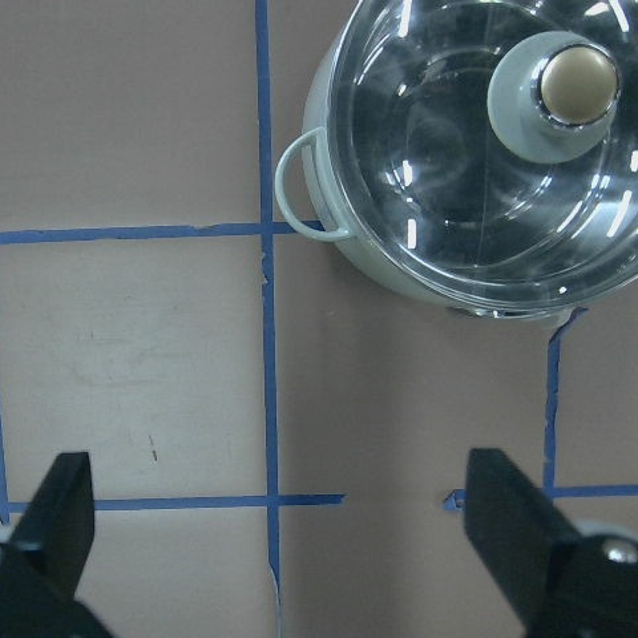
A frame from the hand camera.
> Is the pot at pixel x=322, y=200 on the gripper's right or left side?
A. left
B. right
B
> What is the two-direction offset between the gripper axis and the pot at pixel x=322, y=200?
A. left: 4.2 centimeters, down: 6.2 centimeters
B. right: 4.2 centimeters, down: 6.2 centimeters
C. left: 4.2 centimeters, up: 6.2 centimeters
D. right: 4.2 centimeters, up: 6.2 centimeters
D
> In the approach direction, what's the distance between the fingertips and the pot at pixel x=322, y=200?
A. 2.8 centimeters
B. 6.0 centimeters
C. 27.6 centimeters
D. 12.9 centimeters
C
